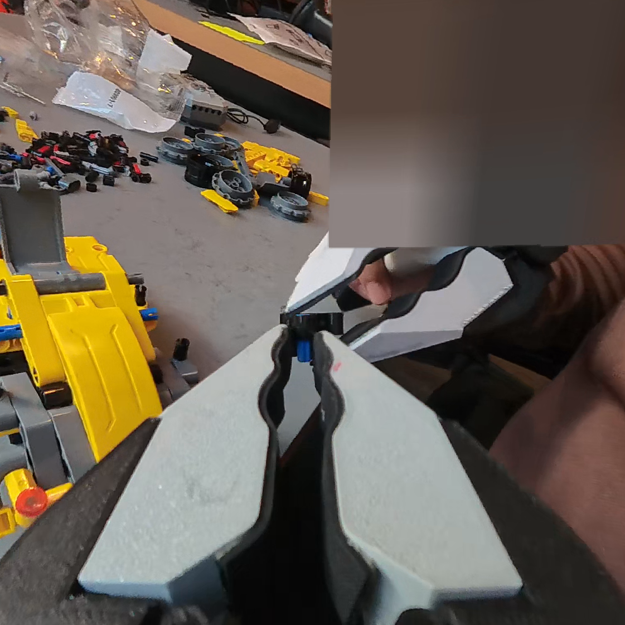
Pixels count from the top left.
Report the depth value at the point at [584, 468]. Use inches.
It's 7.5 inches away.
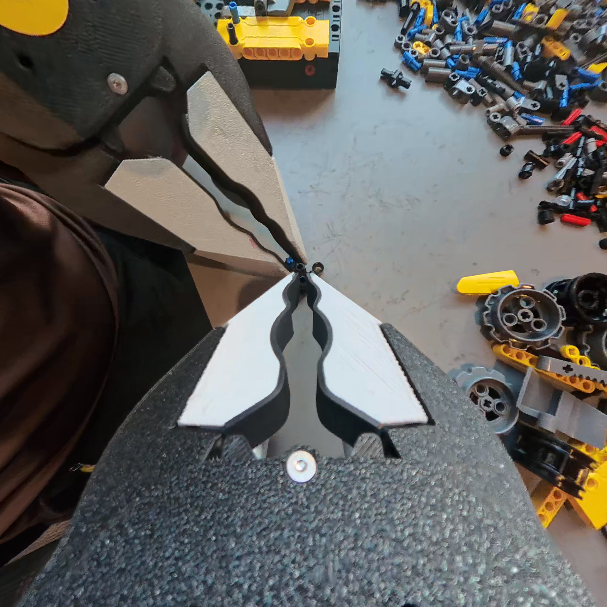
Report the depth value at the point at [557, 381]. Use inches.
It's 6.1 inches away.
